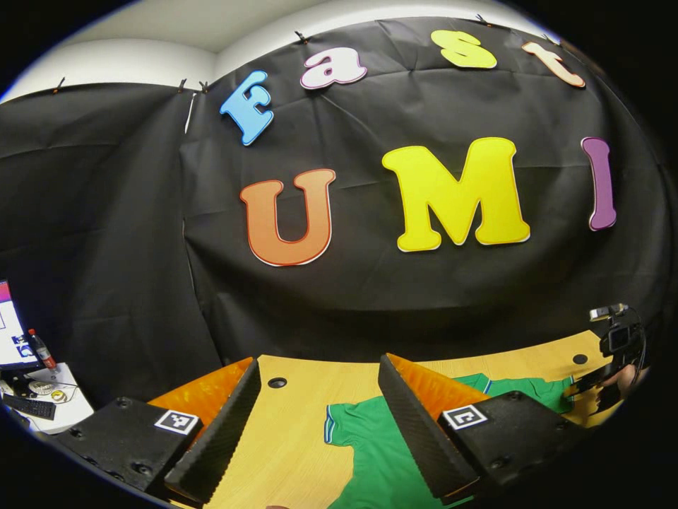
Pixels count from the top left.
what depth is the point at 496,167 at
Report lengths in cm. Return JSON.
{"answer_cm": 46.0}
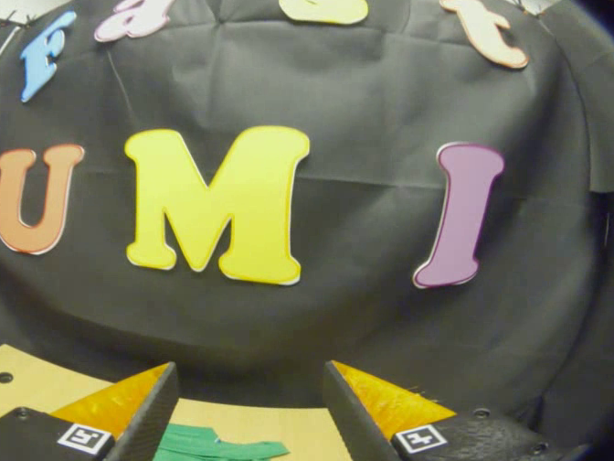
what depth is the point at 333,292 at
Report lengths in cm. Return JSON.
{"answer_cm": 53.6}
